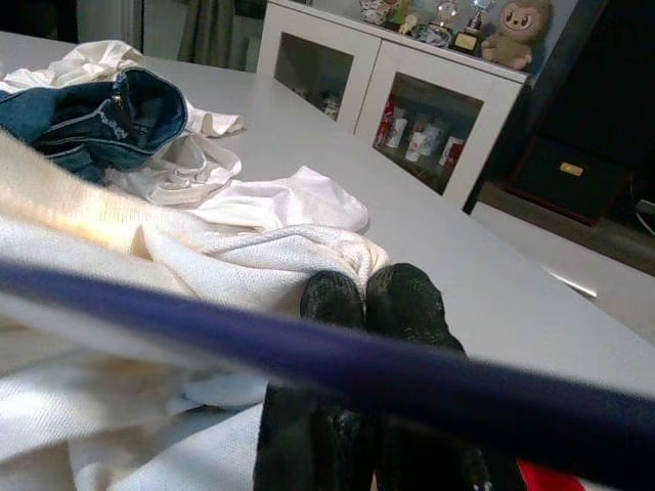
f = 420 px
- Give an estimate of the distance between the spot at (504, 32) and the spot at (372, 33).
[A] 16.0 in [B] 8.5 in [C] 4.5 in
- [A]
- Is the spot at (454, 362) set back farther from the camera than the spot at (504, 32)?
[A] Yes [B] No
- [B]
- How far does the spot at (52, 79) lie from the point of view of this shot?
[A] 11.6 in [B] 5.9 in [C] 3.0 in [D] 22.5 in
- [D]
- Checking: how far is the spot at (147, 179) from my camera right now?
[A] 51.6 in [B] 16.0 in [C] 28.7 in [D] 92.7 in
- [B]
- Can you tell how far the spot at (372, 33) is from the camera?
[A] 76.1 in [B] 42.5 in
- [B]
